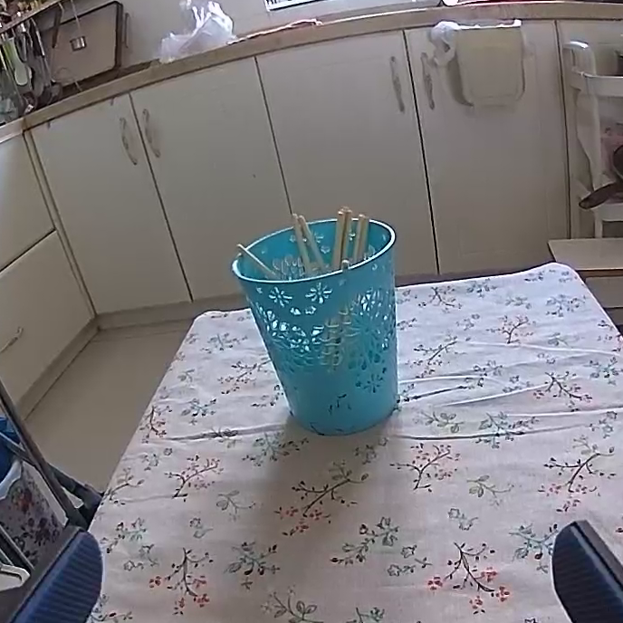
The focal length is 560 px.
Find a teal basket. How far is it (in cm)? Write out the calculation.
Position in the image: (326, 329)
Edges: (261, 335), (396, 326)
Size in pixels = √((396 - 261)² + (335 - 326)²) = 135 px
Real size ≈ 11.2 cm
Depth = focal length × real size / size in pixels = 560 × 11.2 / 135 = 46.5 cm
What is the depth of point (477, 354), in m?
0.557
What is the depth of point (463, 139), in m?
1.274
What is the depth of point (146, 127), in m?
1.368
